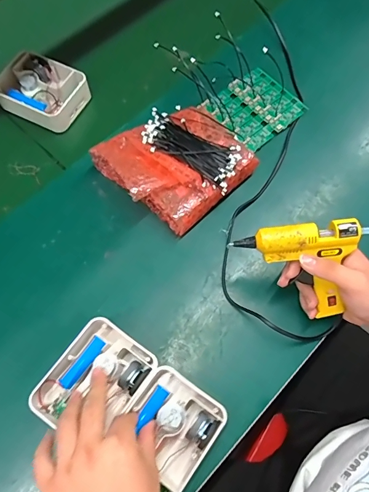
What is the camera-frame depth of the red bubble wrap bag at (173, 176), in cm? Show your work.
Edges: (96, 144), (190, 229)
Physical size across the line of sight ≈ 18.7 cm
Size in pixels = √((190 − 96)² + (229 − 144)²) = 127 px
Focal length ≈ 370 px
Depth = focal length × physical size / size in pixels = 370 × 18.7 / 127 = 54.5 cm
